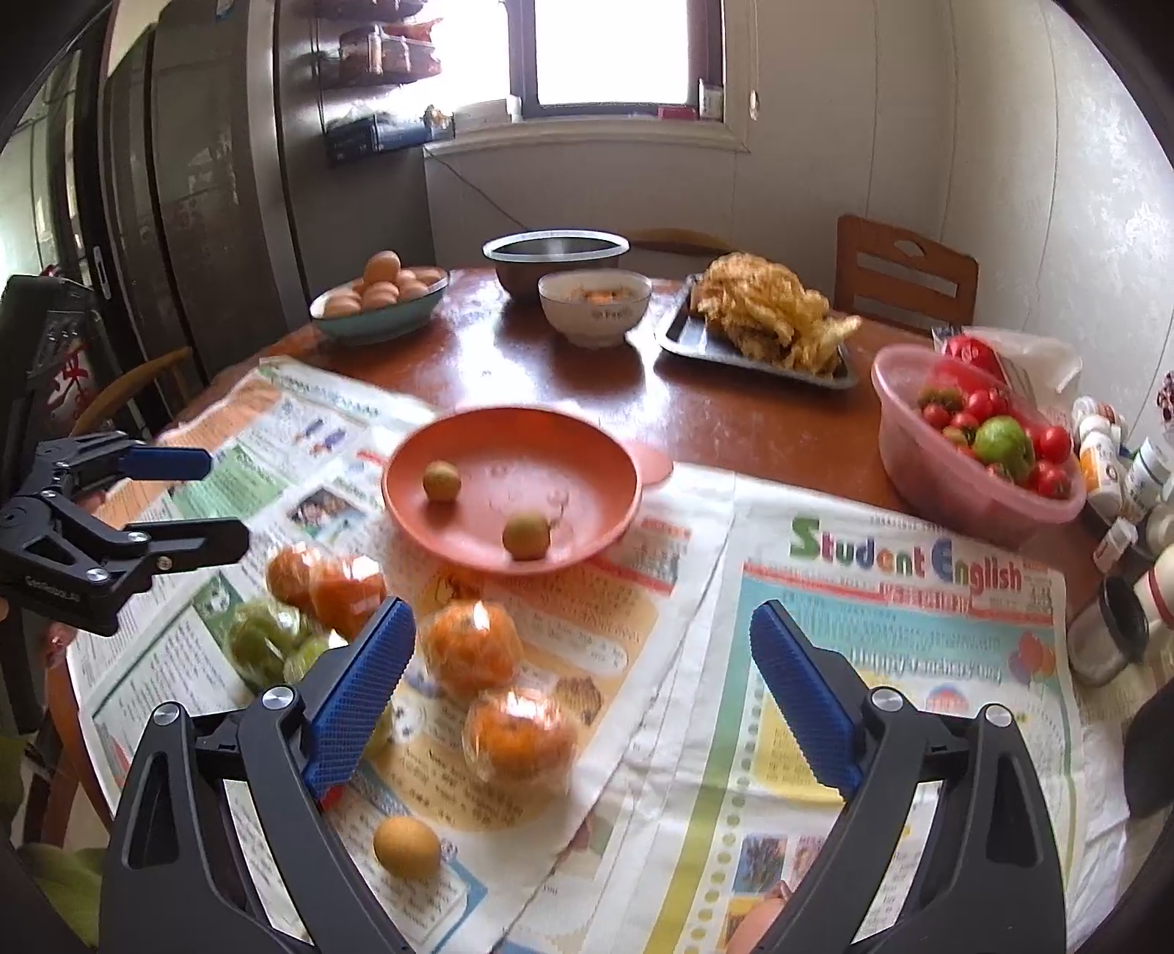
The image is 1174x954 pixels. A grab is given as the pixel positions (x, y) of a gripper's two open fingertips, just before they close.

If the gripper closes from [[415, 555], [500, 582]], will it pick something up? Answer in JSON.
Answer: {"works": false, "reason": "too_narrow"}

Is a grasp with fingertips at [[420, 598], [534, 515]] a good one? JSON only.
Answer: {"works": true}

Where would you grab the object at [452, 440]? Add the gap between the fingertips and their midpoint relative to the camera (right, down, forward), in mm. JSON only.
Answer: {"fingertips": [[398, 600], [492, 526]], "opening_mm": 67, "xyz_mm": [-71, 41, 230]}

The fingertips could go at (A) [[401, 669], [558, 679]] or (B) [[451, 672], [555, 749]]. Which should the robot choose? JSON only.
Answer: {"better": "A", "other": "too_narrow"}

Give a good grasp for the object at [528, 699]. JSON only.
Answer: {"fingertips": [[439, 737], [559, 681]]}

